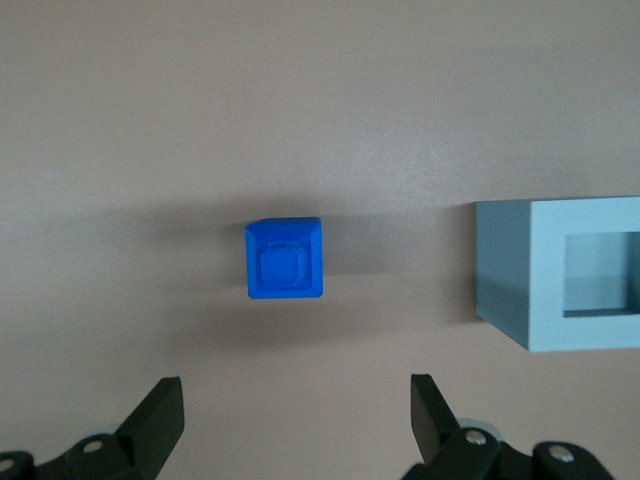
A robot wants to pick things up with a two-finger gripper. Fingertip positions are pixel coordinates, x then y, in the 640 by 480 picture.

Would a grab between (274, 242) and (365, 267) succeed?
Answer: No

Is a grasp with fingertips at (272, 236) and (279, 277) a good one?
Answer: No

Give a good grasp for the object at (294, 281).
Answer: [[236, 257], [338, 254]]

